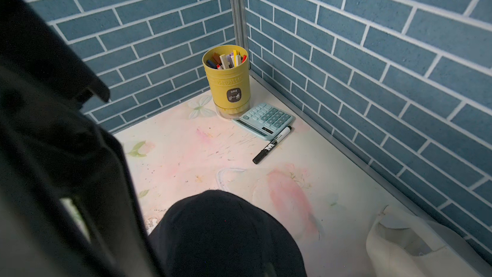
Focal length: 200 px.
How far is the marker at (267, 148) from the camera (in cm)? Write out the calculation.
Actual size ≈ 14.4 cm
Endpoints: (253, 162), (290, 127)
Apparent size = sqrt((290 - 253)^2 + (162 - 127)^2) = 51 px
Depth = focal length * actual size / apparent size = 200 * 14.4 / 51 = 56.5 cm
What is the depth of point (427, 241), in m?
0.266
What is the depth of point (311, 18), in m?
0.448
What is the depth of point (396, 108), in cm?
38.5
